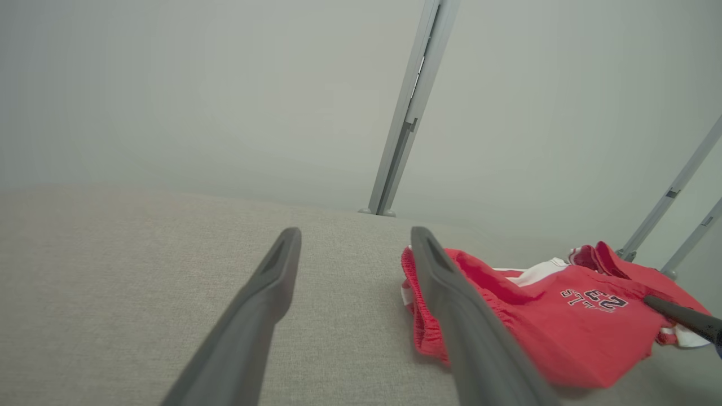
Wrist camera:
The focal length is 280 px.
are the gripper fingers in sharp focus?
no, the two fingers up close look blurry.

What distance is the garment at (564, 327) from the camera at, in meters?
0.263

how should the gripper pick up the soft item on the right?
pinch a raised fold or edge gently

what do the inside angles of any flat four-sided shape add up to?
they add up to 360 degrees.

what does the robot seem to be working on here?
handling or folding clothing

